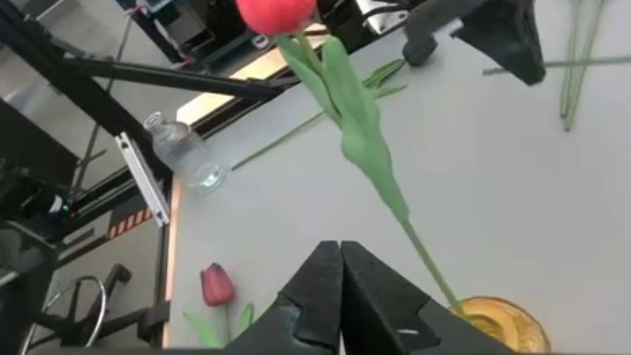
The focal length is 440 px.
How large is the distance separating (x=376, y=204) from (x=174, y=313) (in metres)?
0.27

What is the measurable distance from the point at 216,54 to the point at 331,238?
2.54m

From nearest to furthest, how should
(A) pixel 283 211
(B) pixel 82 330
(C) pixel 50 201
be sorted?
1. (A) pixel 283 211
2. (C) pixel 50 201
3. (B) pixel 82 330

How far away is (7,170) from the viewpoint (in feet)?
2.19

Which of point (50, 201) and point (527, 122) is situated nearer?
point (527, 122)

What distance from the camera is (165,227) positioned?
63.3 centimetres

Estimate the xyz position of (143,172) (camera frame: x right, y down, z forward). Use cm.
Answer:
(-26.0, -0.8, 64.8)

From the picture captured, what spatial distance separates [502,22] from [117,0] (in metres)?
2.59

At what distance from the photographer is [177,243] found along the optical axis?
1.952 ft

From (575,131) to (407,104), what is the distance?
7.40 inches

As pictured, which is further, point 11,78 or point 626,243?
point 11,78

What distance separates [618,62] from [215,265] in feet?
1.52

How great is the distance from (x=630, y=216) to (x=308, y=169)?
0.34 metres

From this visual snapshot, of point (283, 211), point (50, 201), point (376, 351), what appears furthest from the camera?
point (50, 201)

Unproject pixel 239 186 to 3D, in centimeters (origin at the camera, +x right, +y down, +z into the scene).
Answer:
(-10.7, 1.3, 60.4)

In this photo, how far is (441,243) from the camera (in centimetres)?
41.0

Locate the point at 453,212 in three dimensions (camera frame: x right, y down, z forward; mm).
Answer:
(133, 34, 424)

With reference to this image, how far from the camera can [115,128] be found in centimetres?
63.8

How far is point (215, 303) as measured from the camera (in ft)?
1.53

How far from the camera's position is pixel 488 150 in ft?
1.47

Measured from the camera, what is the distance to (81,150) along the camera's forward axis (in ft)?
10.22

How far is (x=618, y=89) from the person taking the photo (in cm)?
41.8
